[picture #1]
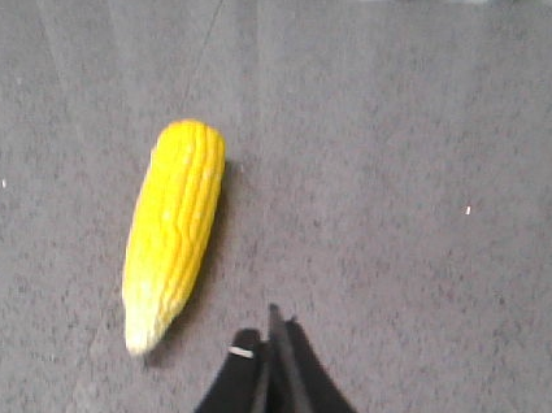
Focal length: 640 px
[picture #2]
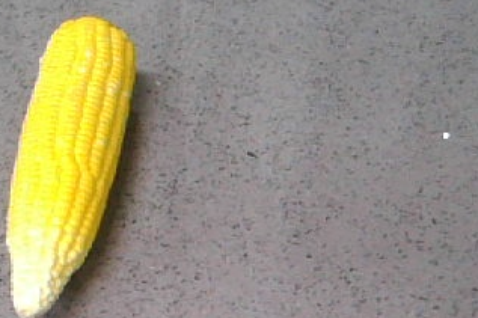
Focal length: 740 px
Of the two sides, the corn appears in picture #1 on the left.
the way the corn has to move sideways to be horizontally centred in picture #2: right.
